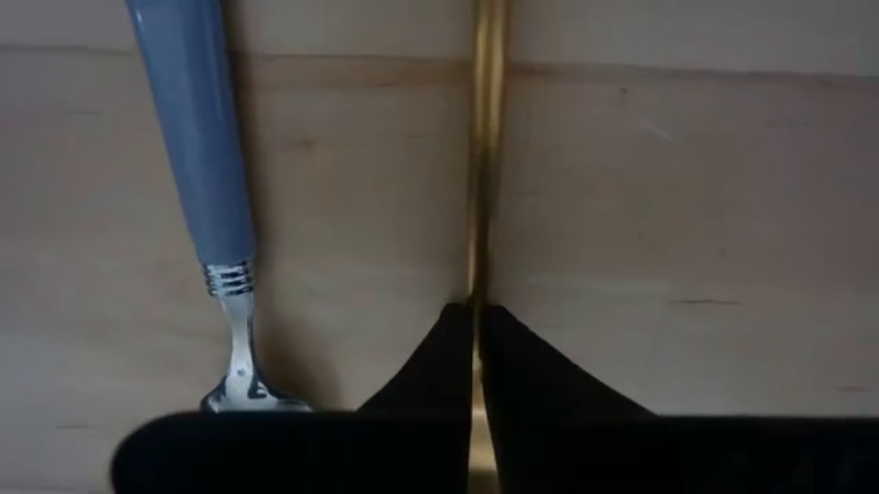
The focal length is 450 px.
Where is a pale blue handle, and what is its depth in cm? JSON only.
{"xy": [179, 25], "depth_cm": 7.9}
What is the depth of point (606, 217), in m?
0.09
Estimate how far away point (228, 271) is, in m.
0.10
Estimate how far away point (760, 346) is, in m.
0.10
